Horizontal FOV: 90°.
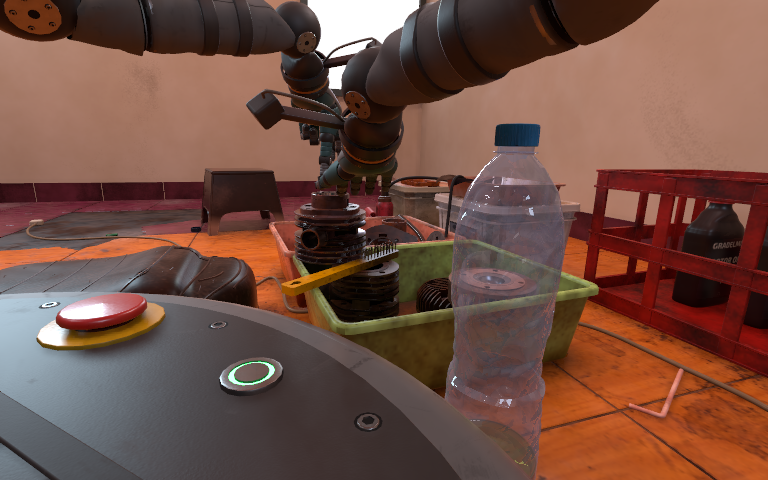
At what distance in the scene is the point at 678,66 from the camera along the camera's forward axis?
103.3 centimetres

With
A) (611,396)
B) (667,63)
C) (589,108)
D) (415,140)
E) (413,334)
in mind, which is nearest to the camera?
(413,334)

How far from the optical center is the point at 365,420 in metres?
0.117

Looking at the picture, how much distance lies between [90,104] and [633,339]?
2.539 m

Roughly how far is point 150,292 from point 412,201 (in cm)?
79.4

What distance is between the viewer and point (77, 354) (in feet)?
0.496

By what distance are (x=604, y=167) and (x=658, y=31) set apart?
39.6 cm

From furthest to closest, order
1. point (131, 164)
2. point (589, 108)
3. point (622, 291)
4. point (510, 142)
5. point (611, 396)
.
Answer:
point (131, 164)
point (589, 108)
point (622, 291)
point (611, 396)
point (510, 142)

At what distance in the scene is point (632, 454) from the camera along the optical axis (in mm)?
396

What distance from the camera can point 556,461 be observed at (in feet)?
1.264

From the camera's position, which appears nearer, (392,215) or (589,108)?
(392,215)

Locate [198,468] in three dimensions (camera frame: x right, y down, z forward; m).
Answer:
(-0.047, 0.058, 0.098)

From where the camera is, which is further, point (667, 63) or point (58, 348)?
point (667, 63)

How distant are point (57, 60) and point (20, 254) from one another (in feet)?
4.665

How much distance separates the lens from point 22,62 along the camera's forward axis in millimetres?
1889

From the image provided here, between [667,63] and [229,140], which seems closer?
[667,63]

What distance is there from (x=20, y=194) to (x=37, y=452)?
2.632 m

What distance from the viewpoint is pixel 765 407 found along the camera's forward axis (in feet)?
1.528

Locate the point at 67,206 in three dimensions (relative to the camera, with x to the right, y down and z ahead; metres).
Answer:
(-1.569, -0.166, 1.906)

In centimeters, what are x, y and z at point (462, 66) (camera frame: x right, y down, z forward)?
(4.9, -10.9, 24.2)

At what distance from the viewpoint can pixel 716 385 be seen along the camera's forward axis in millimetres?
515

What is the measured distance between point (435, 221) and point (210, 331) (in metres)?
1.063

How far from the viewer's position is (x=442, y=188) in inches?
46.03
